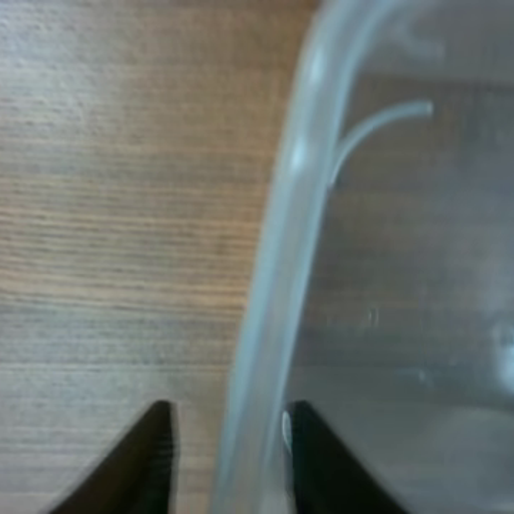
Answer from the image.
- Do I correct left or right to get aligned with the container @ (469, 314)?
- Hmm, right.
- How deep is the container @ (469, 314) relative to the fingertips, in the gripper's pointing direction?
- 69 millimeters along the approach axis.
